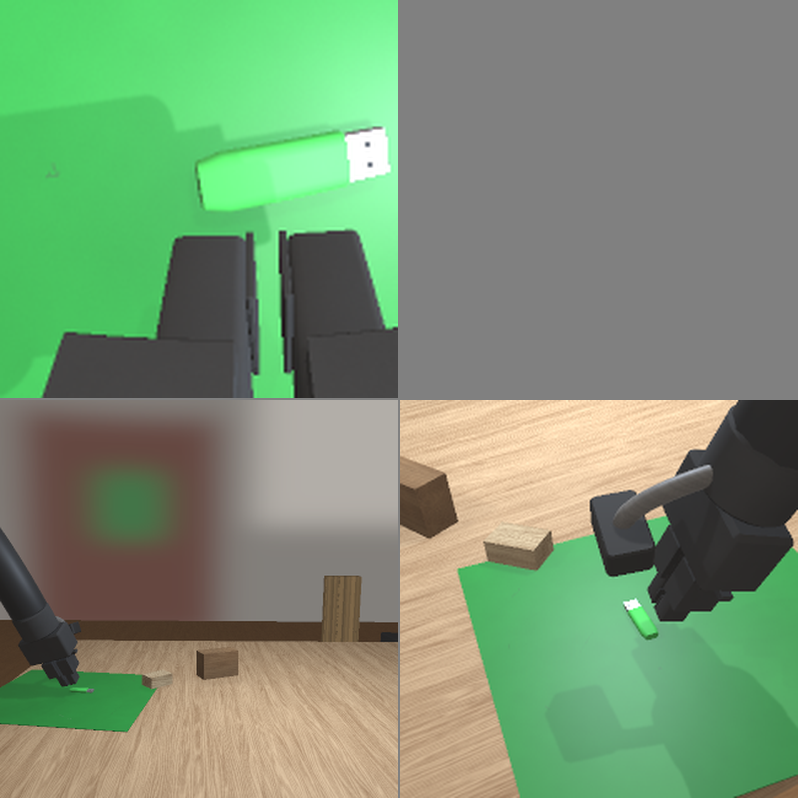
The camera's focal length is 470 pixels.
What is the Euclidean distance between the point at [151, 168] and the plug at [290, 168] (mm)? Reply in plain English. Straight line: 33 millimetres.
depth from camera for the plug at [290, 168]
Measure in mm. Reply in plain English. Depth: 108 millimetres.
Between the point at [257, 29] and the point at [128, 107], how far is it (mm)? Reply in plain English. Approximately 36 millimetres.
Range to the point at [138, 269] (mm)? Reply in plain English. Close to 116 millimetres.
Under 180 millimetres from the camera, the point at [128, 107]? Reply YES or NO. YES
